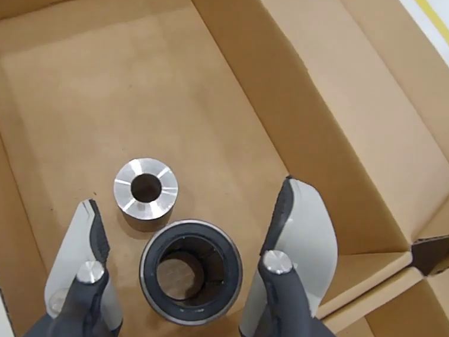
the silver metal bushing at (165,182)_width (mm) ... 38
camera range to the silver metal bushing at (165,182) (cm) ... 16.8
